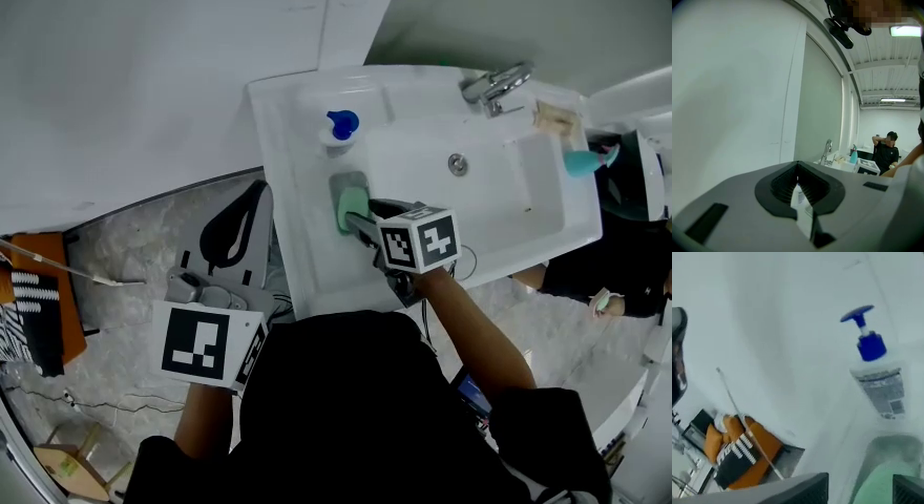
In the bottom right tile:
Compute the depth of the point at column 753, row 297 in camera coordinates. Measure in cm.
The camera is 46.5 cm from the point at column 753, row 297.
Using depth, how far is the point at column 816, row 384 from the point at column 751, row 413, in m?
They're about 1.066 m apart.
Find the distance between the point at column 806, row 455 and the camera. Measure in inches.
Estimated at 8.7 in.
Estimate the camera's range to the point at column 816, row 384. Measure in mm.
Looks like 543 mm.
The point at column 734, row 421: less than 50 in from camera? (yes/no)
no
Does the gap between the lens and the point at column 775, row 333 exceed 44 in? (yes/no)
no
